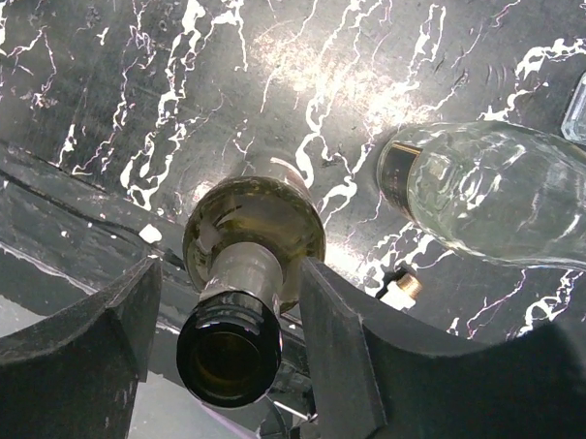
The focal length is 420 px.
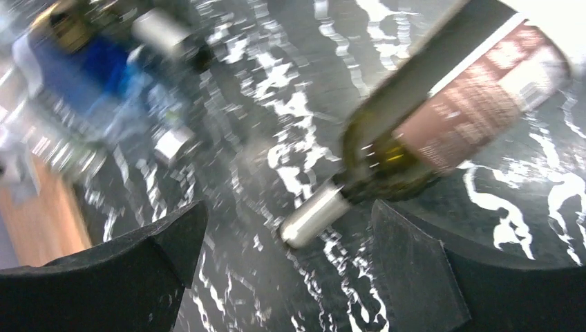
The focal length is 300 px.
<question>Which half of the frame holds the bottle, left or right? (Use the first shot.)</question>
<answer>right</answer>
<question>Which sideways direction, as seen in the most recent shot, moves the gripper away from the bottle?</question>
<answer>left</answer>
